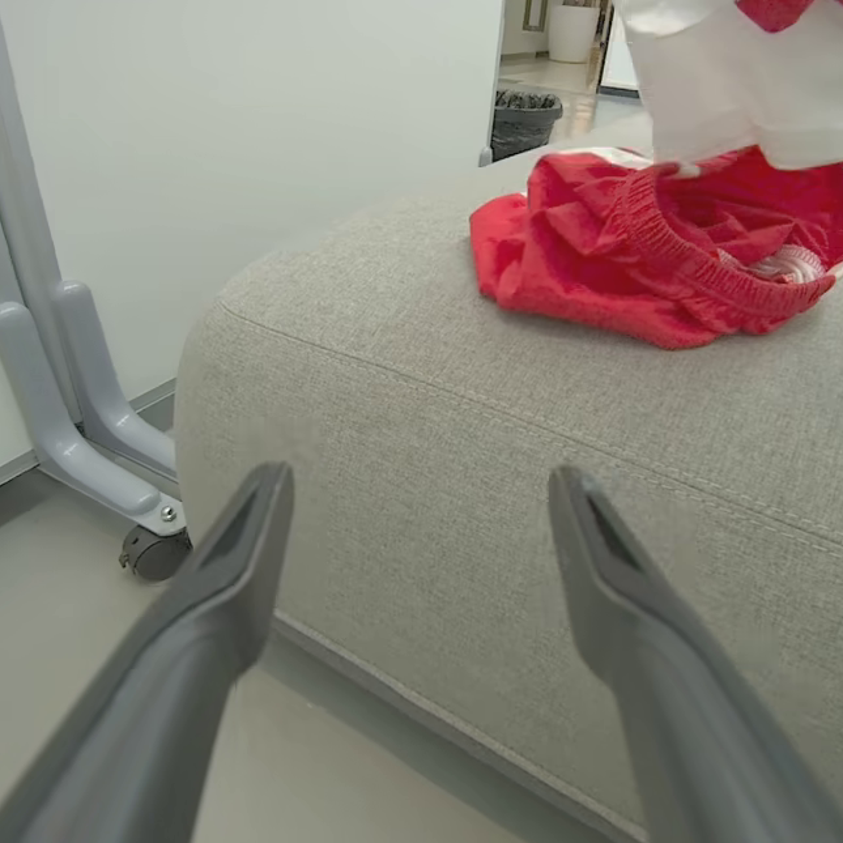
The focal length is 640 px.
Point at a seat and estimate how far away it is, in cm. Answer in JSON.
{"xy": [743, 497], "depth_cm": 27.6}
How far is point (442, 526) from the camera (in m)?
0.333
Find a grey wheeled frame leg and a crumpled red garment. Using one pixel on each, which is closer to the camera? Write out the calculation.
Grey wheeled frame leg: at (32, 384), depth ≈ 62.8 cm
Crumpled red garment: at (651, 248), depth ≈ 30.5 cm
Depths: 30.5 < 62.8
Closer: crumpled red garment
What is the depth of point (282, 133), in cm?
81.5
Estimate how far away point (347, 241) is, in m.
0.439
